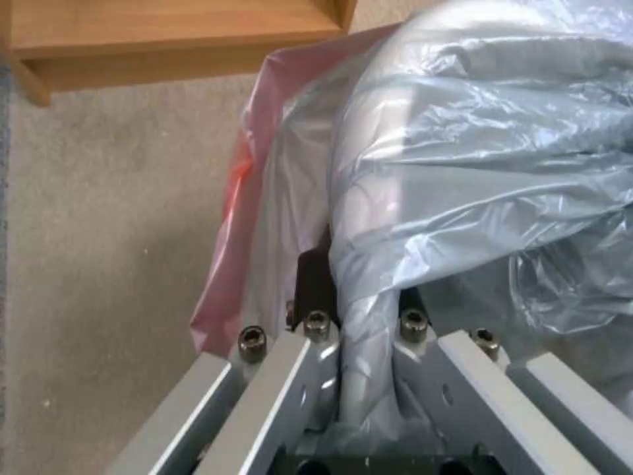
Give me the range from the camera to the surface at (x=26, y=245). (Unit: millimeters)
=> Approximately 356 millimeters.
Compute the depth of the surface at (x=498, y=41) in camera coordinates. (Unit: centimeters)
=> Approximately 12 centimeters.
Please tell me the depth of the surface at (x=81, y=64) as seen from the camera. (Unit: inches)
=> Approximately 15 inches.
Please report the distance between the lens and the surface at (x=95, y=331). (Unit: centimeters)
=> Approximately 35 centimeters.
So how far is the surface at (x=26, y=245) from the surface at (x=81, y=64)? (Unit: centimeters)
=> Approximately 17 centimeters.
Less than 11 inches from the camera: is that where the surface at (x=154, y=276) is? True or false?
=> False.
